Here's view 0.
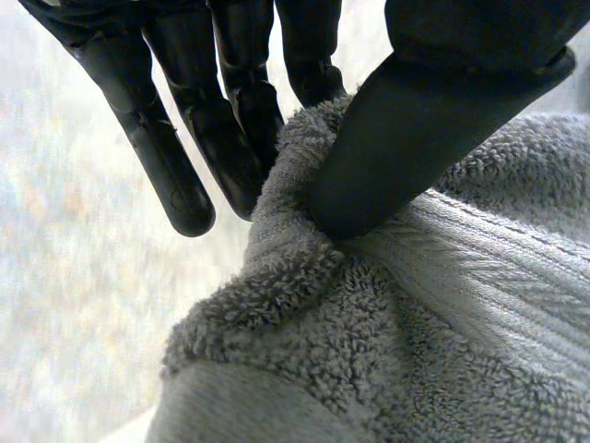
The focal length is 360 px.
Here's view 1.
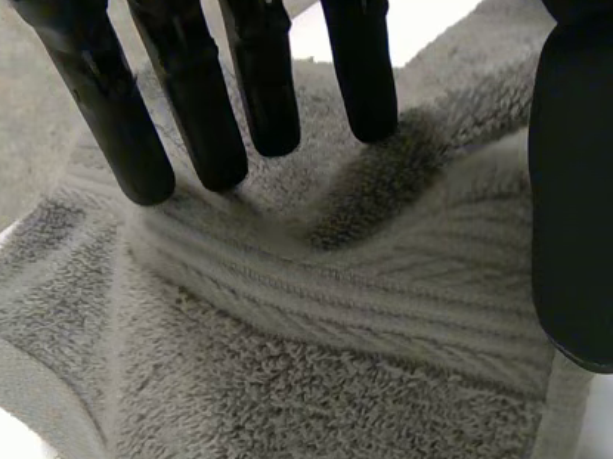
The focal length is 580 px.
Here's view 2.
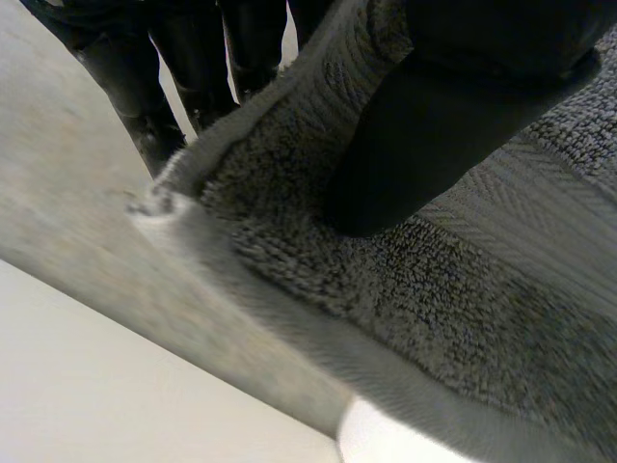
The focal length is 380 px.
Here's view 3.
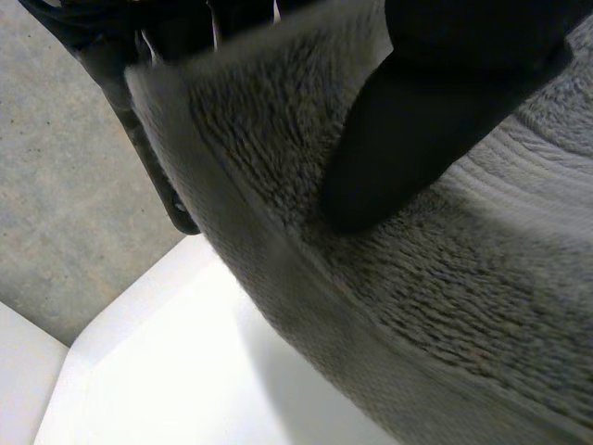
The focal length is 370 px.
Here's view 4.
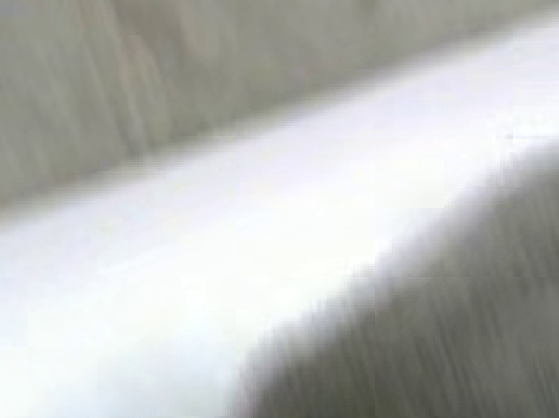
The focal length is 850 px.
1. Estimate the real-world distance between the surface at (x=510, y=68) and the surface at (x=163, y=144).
0.284 meters
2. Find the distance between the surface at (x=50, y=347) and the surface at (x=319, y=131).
0.266 meters
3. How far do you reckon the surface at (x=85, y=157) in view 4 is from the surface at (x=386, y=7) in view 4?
0.268 meters
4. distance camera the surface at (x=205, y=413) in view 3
0.221 meters
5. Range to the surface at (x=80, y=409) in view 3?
0.324 meters
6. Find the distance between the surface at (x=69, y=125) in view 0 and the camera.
0.618 meters
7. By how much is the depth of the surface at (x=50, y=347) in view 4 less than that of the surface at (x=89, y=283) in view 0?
0.201 meters
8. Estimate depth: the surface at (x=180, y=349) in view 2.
0.729 meters
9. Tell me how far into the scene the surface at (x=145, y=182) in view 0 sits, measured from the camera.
0.666 meters
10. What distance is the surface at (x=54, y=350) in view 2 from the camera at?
0.559 meters
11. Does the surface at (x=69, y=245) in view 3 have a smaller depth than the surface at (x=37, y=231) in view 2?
Yes
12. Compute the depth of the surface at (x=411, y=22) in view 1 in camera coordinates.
0.599 meters
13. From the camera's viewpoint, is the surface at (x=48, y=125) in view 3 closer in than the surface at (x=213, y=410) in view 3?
No
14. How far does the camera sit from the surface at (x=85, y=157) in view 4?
0.630 meters
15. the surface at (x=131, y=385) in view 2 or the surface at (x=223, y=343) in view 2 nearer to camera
The surface at (x=131, y=385) in view 2
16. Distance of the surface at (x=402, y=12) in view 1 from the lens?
0.622 meters
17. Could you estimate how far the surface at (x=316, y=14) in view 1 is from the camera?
0.707 meters
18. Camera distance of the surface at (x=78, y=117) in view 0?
0.622 meters
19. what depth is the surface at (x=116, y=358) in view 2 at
0.622 meters
